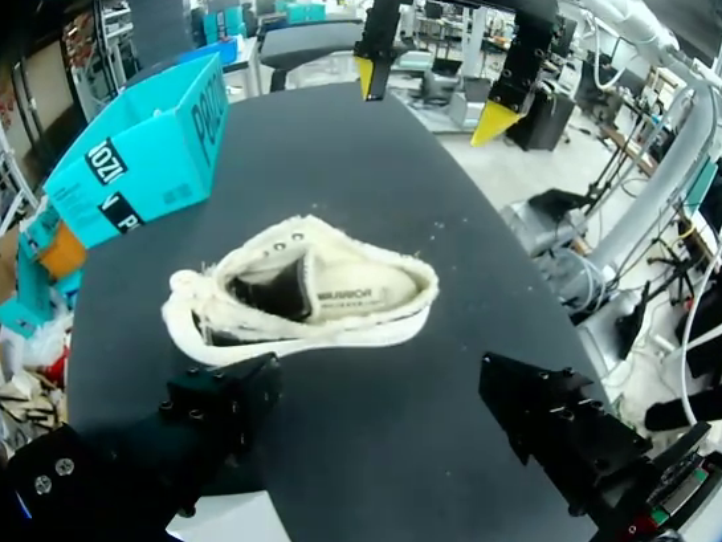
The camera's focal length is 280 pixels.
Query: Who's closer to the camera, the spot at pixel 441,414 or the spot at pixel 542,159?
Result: The spot at pixel 441,414.
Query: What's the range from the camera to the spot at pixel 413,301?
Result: ~9.3 inches.
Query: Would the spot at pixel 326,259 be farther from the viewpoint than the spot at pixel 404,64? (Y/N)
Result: N.
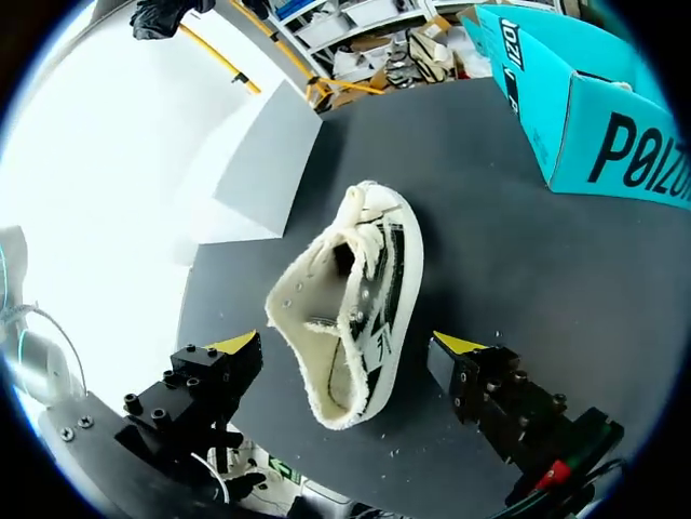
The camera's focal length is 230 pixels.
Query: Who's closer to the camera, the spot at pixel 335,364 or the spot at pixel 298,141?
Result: The spot at pixel 335,364.
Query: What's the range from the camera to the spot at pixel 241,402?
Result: ~11.8 inches.
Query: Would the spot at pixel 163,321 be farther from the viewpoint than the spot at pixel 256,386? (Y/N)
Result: Y.
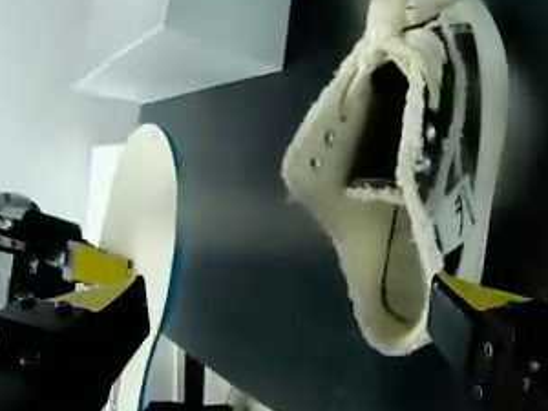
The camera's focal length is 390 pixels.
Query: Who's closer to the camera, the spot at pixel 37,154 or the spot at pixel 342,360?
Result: The spot at pixel 342,360.
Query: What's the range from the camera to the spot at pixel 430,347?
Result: ~9.8 inches.
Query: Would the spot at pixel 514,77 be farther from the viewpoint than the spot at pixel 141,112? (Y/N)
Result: N.
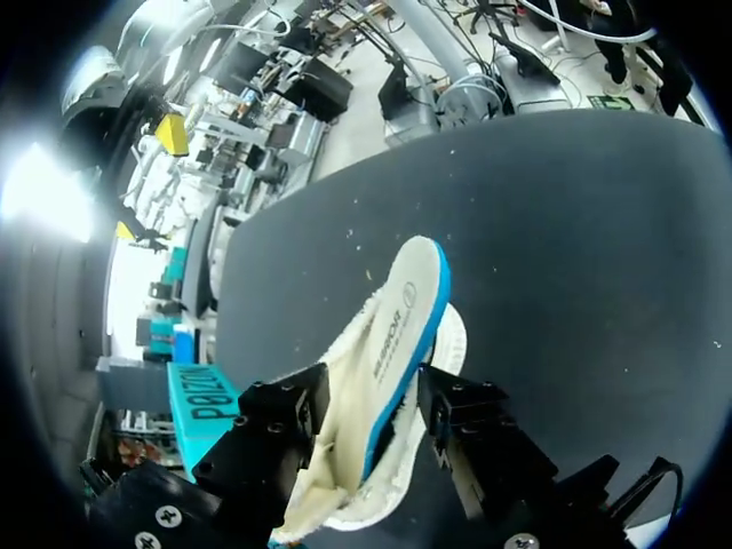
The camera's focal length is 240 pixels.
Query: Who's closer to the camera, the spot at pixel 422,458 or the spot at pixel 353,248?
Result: The spot at pixel 422,458.
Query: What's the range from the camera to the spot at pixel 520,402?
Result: ~5.1 inches.
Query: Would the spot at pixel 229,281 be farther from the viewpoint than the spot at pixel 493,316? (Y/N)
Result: Y.
